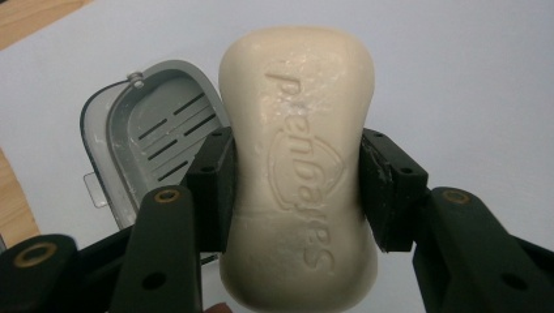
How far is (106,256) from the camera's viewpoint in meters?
0.068

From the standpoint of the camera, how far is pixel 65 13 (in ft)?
0.755

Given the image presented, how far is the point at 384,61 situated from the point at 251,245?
7.86 inches

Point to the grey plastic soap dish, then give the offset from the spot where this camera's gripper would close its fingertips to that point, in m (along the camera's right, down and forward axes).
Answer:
(153, 137), offset (-0.085, -0.008, 0.076)

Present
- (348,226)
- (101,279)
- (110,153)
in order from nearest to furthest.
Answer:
1. (101,279)
2. (348,226)
3. (110,153)

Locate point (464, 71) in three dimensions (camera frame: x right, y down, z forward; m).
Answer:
(0.150, -0.069, 0.225)

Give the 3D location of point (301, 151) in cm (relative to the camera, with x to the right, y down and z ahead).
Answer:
(0.7, -0.1, 8.6)

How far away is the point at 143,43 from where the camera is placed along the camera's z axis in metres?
0.228

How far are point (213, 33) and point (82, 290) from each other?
0.214 m

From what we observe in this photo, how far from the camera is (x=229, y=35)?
0.755 feet

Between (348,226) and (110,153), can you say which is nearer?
(348,226)

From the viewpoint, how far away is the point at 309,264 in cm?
8.2

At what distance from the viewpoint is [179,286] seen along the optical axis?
1.91 inches

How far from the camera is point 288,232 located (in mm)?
84

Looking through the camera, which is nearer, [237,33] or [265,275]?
[265,275]

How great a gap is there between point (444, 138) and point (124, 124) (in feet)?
0.760

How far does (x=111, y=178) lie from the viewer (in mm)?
168

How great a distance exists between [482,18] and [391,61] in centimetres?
8.4
